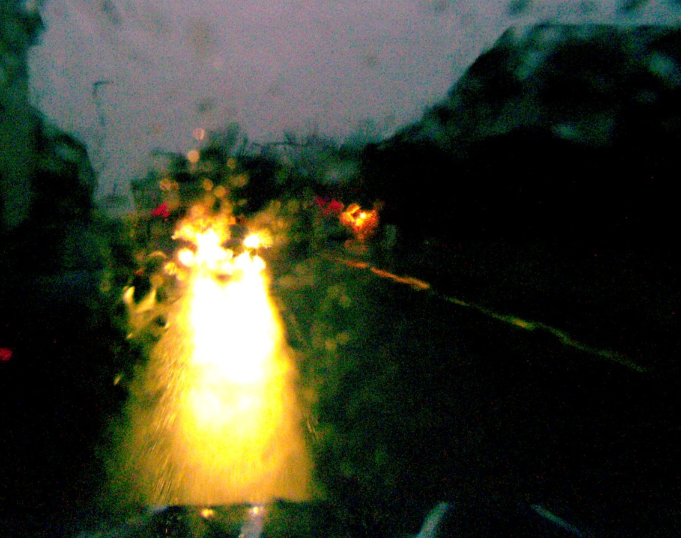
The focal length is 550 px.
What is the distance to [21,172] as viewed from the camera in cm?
1065

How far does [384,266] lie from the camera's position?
65.9ft

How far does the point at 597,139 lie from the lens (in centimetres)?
878

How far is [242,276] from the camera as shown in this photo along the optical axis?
56.6 feet

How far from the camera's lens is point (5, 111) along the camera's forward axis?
32.5 feet

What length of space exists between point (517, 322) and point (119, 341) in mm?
6171

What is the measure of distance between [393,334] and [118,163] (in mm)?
31698

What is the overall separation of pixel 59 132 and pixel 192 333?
104 ft

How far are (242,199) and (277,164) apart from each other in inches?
598

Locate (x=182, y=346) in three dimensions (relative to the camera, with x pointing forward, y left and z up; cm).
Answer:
(760, 225, -109)

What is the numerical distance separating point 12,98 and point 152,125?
26173 millimetres

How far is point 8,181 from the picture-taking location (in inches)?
394

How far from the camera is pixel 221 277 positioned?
17.3m

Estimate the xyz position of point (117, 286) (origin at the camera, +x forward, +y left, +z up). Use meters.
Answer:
(5.56, 2.37, -0.20)

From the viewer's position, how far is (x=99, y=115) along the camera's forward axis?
1720cm

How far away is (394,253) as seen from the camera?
20.4 meters

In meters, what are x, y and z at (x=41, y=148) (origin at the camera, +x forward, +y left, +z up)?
(29.61, 17.59, 7.03)
